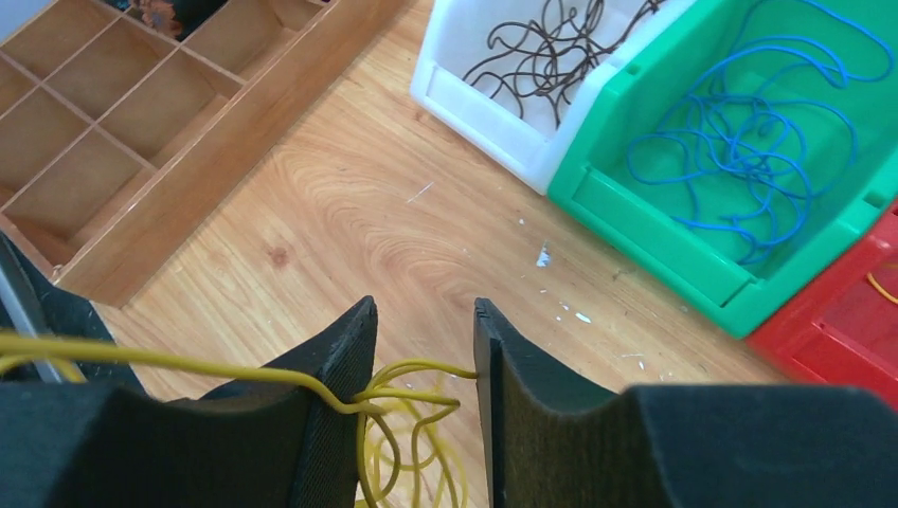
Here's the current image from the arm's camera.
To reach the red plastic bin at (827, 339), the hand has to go right.
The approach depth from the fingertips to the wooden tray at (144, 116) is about 21.9 centimeters.
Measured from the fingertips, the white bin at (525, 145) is 14.6 centimeters away.
